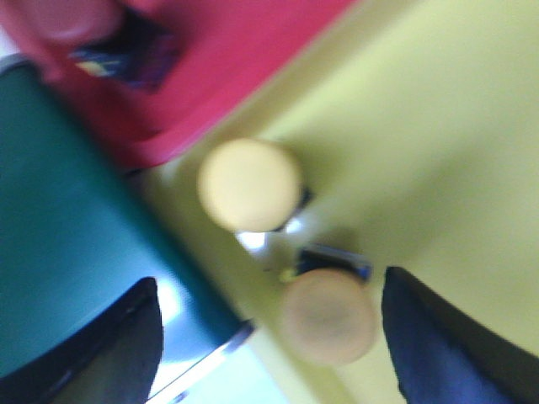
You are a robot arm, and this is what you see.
<question>vertical offset of the yellow tray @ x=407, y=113 from the tool axis in the gripper's frame, in cm? Tell me briefly.</question>
<answer>3.2 centimetres up.</answer>
<question>how far are the fingertips from the yellow button @ x=249, y=177, in cm? Tell me briefly.</question>
<answer>About 6.1 centimetres straight-line.</answer>
<question>Could you tell me how far to the left or right the yellow tray is from the fingers, in cm? Tell me briefly.</question>
<answer>About 7.6 centimetres right.</answer>
<question>Would the hand remain short of the yellow tray following a 8 centimetres forward move along its axis? True or false?</question>
<answer>True.</answer>
